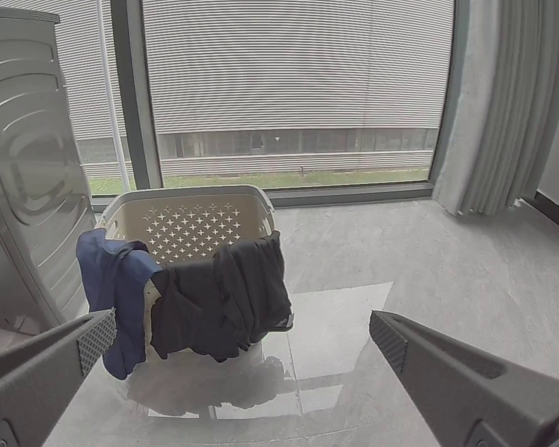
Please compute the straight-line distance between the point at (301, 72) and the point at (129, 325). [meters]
1.079 meters
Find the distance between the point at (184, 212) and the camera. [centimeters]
69.6 centimeters
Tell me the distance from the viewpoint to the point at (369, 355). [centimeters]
69.5 centimeters
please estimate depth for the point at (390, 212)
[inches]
50.7 inches
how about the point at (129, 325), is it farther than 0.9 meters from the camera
no
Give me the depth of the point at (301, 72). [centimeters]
104.4 centimeters
